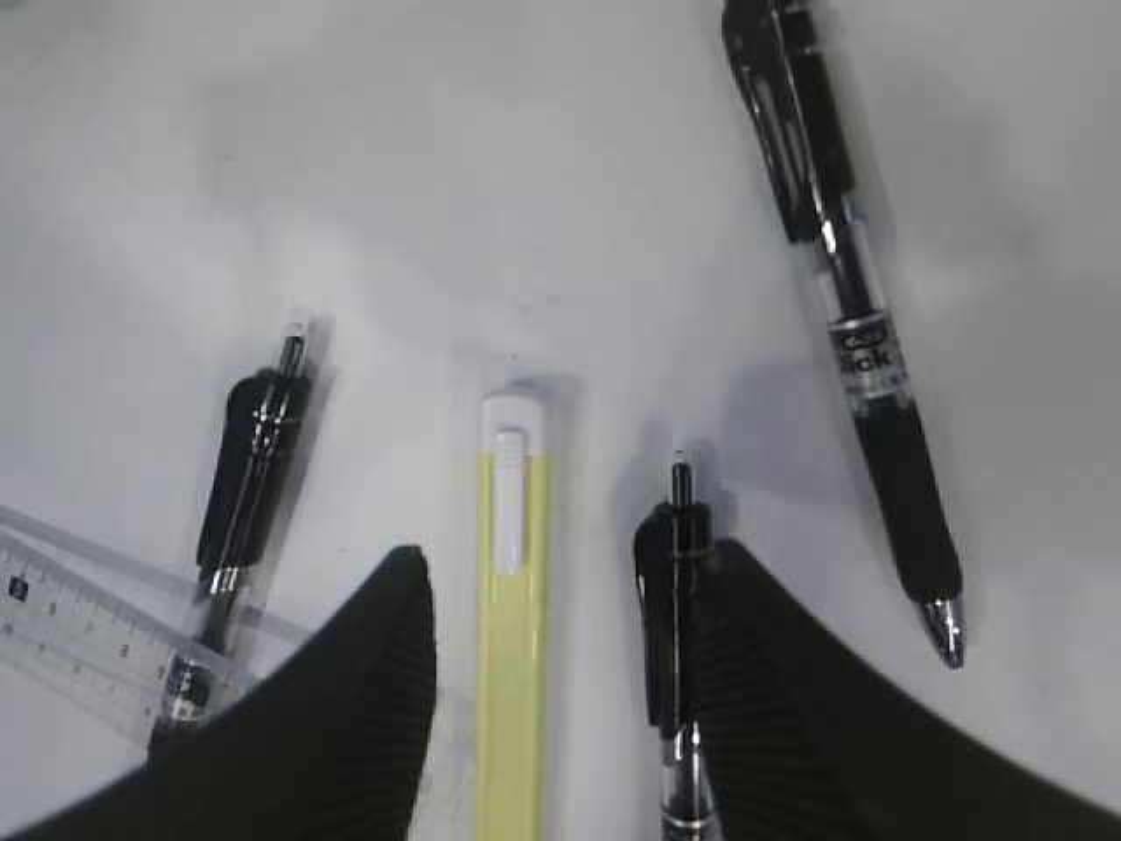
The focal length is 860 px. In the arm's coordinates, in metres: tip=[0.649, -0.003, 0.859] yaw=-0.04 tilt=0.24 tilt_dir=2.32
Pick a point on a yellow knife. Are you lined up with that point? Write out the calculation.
Yellow knife: at (515, 649)
Spot straight below the gripper: (600, 432)
Gap right in the picture ≈ -0.015 m
Gap up in the picture ≈ -0.044 m
Picture right, in the arm's axes = (cos(yaw), sin(yaw)) = (cos(-0.04), sin(-0.04)) = (0.999, -0.040)
Picture up, in the arm's axes = (-sin(yaw), cos(yaw)) = (0.040, 0.999)
Move = gap right × picture right + gap up × picture up = -0.015 × (0.999, -0.040) + (-0.044) × (0.040, 0.999) = (-0.017, -0.043) m
Target = tip + move = (0.649, -0.003) + (-0.017, -0.043) = (0.632, -0.046) m
Distance to move = √((-0.017)² + (-0.043)²) = 0.046 m
Lined up (within 0.02 m)? 0.046 ≥ 0.02, so no
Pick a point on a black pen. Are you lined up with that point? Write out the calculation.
Black pen: at (675, 668)
Spot straight below the gripper: (600, 432)
Gap right in the picture ≈ 0.018 m
Gap up in the picture ≈ -0.046 m
Picture right, in the arm's axes = (cos(yaw), sin(yaw)) = (cos(-0.04), sin(-0.04)) = (0.999, -0.040)
Picture up, in the arm's axes = (-sin(yaw), cos(yaw)) = (0.040, 0.999)
Move = gap right × picture right + gap up × picture up = 0.018 × (0.999, -0.040) + (-0.046) × (0.040, 0.999) = (0.016, -0.047) m
Target = tip + move = (0.649, -0.003) + (0.016, -0.047) = (0.665, -0.050) m
Distance to move = √(0.016² + (-0.047)²) = 0.050 m
Lined up (within 0.02 m)? 0.050 ≥ 0.02, so no
